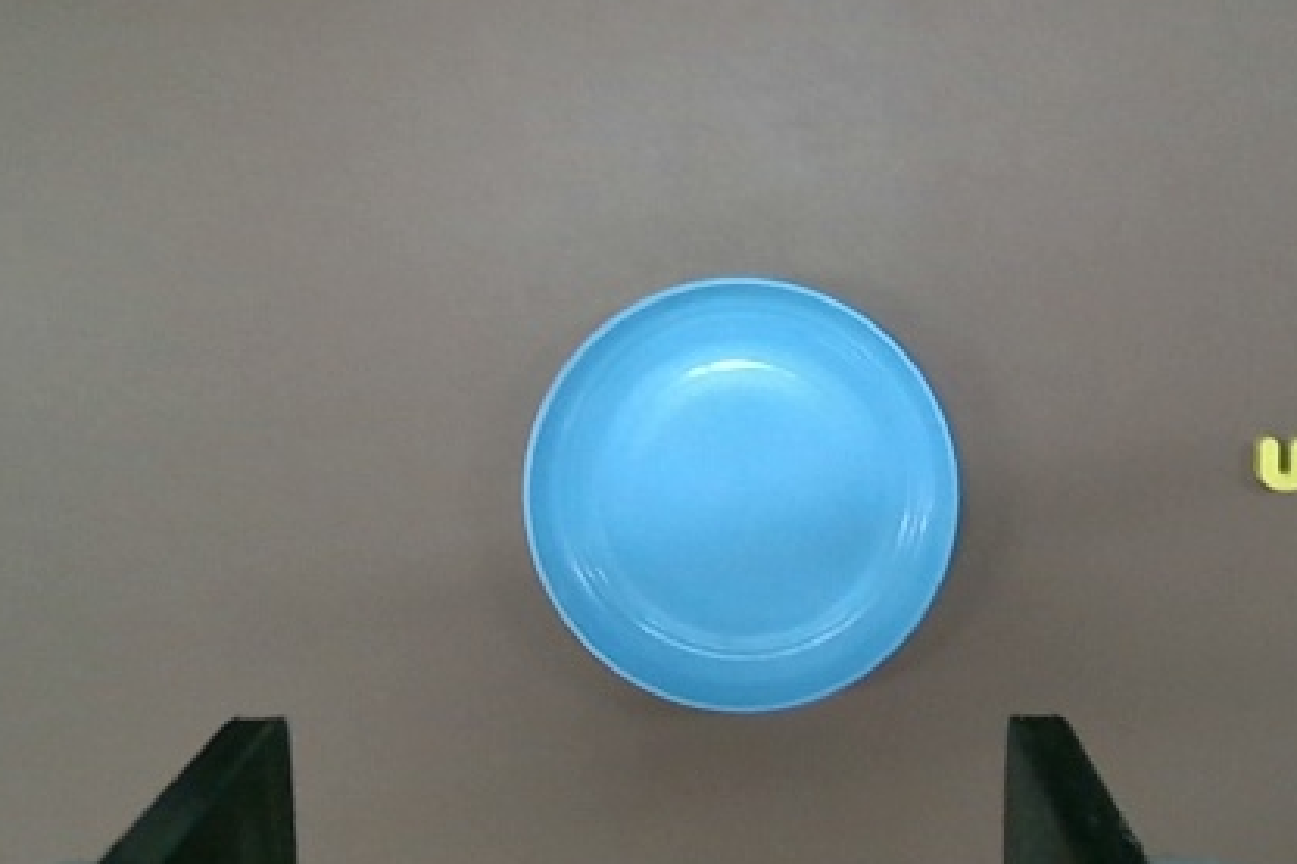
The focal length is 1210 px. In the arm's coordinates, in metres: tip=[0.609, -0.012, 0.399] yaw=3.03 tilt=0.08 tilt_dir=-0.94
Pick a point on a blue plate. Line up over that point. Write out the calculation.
Blue plate: at (737, 456)
Going straight down, the gripper lands at: (759, 395)
Error right in the picture ≈ -0.011 m
Error up in the picture ≈ -0.028 m
Picture right, in the arm's axes = (cos(yaw), sin(yaw)) = (cos(3.03), sin(3.03)) = (-0.994, 0.111)
Picture up, in the arm's axes = (-sin(yaw), cos(yaw)) = (-0.111, -0.994)
Move = error right × picture right + error up × picture up = -0.011 × (-0.994, 0.111) + (-0.028) × (-0.111, -0.994) = (0.014, 0.027) m
Goal = tip + move = (0.609, -0.012) + (0.014, 0.027) = (0.623, 0.015) m
Length of the move = √(0.014² + 0.027²) = 0.030 m
Lined up before moving (within 0.02 m)? 0.030 ≥ 0.02, so no
